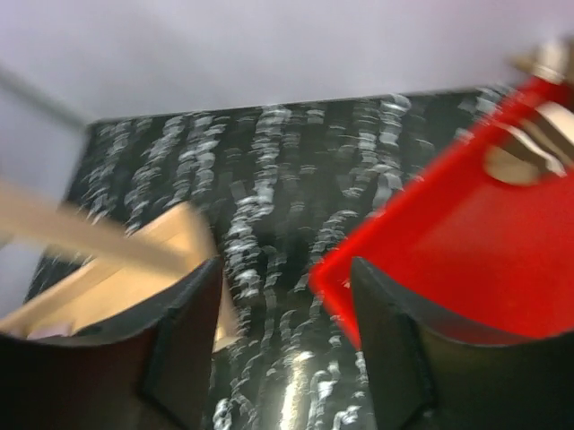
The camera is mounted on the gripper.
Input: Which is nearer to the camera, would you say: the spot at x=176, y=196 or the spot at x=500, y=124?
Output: spot at x=500, y=124
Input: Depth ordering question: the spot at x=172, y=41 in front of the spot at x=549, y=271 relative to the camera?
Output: no
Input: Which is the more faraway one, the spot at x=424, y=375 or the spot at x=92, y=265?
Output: spot at x=92, y=265
